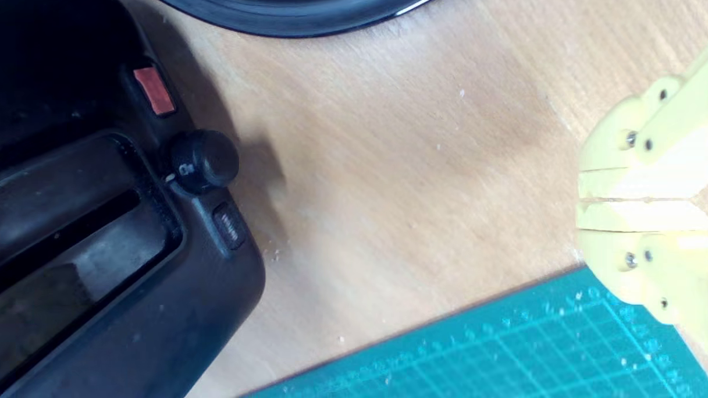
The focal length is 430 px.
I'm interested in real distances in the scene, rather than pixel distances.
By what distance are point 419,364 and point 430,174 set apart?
0.523 feet

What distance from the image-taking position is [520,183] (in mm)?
251

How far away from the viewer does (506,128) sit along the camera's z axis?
24.1cm

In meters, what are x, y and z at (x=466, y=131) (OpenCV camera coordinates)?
(0.063, -0.038, 0.248)

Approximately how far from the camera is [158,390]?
210mm

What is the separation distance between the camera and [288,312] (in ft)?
1.203

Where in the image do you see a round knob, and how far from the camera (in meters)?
(202, 160), 0.231 meters

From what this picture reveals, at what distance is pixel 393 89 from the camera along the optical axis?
0.252 metres

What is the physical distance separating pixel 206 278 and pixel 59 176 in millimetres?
93

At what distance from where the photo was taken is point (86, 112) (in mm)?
195

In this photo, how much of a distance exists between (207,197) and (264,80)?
8.3cm

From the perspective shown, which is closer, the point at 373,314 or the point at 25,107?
the point at 25,107

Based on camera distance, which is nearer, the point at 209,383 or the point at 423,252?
the point at 423,252

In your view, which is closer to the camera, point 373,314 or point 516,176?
point 516,176

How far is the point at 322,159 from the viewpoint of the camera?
0.945ft

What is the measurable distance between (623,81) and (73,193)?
0.256 m

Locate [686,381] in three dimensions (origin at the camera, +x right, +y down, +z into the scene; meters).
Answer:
(0.205, 0.113, 0.270)

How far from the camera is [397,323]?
33.0 centimetres
